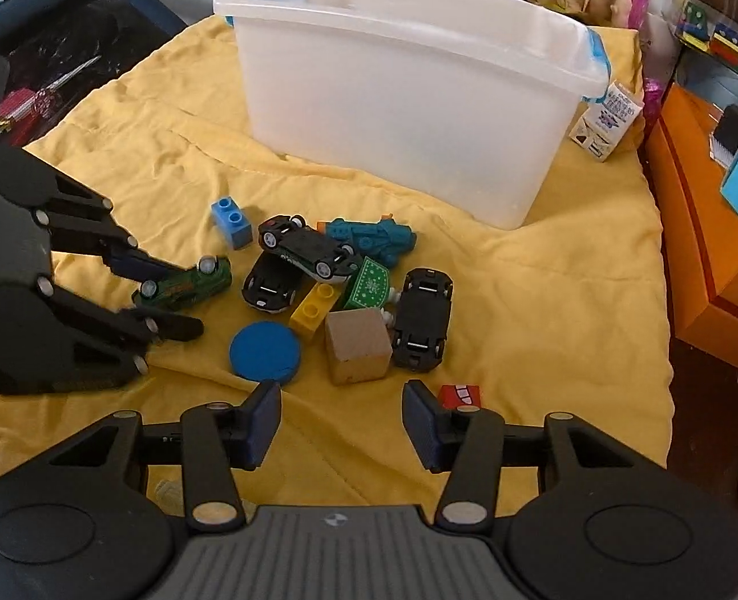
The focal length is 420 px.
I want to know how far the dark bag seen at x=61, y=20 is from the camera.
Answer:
42.2 centimetres.
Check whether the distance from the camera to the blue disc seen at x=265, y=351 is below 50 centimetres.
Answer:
Yes.
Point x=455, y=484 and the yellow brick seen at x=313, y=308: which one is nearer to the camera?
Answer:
Point x=455, y=484.
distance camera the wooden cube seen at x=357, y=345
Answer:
21.1 centimetres.
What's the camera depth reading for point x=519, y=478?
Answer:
19.2 centimetres.
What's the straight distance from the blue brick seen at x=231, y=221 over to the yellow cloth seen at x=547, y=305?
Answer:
21.3 centimetres.
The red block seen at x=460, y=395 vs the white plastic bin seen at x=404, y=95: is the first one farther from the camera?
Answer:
No.
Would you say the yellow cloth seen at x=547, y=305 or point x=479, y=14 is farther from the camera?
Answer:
Point x=479, y=14.
